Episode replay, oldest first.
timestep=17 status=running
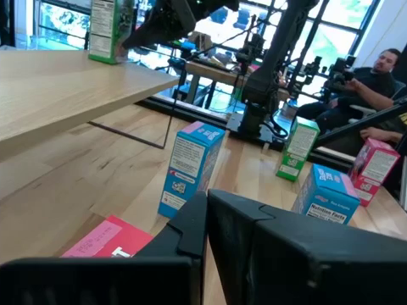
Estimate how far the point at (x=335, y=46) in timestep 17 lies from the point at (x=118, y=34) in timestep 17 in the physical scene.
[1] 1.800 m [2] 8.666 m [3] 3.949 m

[3]

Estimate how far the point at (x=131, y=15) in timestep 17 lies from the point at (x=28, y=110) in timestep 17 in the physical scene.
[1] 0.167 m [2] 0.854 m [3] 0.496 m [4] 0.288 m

[4]

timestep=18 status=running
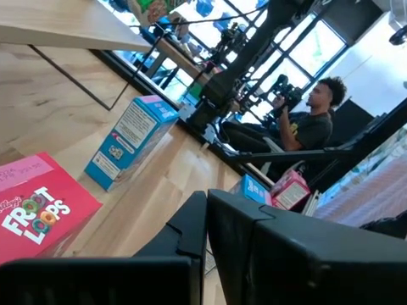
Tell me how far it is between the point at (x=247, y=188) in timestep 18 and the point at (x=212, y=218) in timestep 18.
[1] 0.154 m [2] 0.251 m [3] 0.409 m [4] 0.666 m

[2]

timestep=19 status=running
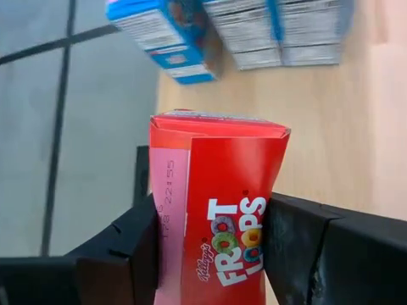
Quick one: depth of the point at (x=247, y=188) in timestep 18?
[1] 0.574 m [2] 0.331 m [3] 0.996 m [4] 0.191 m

[2]

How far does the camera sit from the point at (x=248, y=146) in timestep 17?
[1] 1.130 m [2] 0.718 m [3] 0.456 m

[2]

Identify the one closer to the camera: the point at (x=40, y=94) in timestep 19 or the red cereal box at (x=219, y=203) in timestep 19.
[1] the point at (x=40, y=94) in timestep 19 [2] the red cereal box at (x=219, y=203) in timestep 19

[2]

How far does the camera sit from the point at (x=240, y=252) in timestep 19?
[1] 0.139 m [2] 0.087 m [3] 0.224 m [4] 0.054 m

[2]

